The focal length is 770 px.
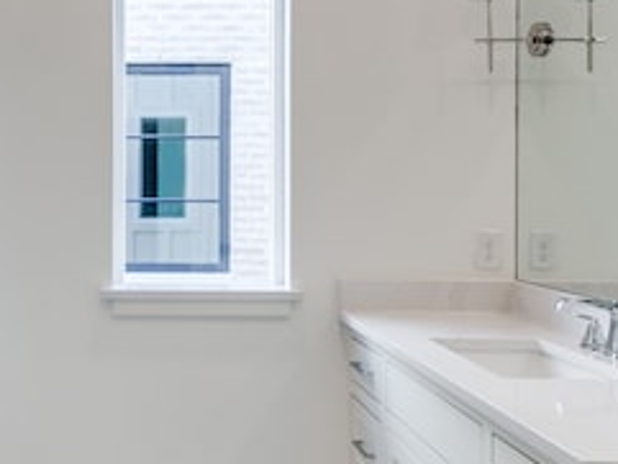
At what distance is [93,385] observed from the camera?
2410mm

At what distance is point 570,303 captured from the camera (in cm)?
220

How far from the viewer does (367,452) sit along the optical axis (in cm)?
236

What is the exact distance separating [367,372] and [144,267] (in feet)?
2.60

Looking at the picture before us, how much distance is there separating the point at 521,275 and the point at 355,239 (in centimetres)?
53

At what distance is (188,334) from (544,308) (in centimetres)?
106

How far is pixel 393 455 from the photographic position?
2.12 m

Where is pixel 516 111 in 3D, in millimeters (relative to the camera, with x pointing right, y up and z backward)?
(639, 394, -2602)

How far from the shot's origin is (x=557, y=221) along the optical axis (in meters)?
2.45

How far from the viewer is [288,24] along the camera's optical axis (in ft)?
8.07

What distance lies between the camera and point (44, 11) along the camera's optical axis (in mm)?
2290

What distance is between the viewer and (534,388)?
5.41 ft

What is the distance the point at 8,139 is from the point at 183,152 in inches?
22.7

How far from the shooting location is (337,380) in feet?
8.39

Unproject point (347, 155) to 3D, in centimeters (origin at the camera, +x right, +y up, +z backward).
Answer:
(11, 25, -251)

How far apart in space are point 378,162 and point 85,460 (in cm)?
133

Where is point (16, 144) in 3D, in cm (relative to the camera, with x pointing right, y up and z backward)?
(-93, 28, -230)

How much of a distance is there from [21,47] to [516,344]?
1.69m
